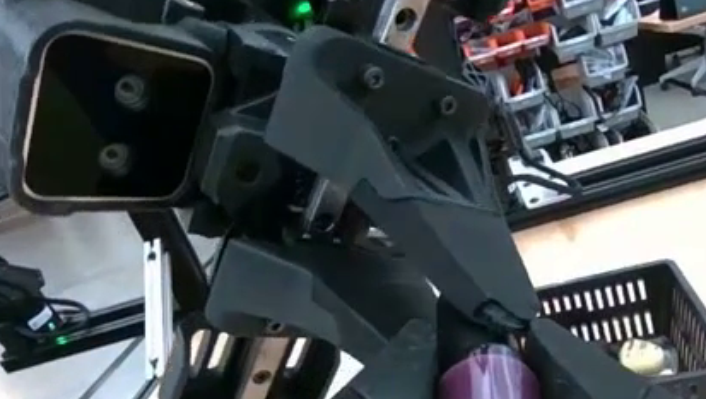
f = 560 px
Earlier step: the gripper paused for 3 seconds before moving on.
Let me check the distance from the black slotted basket at (650, 329) to pixel (240, 214). Tell me briefly. -> My estimate is 0.30 meters.
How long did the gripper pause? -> 3 seconds
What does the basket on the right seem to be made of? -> It seems to be made of black plastic.
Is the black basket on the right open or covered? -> Open at the top
If I'm looking through this camera, how far away is the black slotted basket at (650, 329)? Tell me briefly. -> The depth is 0.33 meters.
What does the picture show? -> A black robotic gripper is at a purple object in a workshop, with a slotted black basket to the right and storage bins in the background.
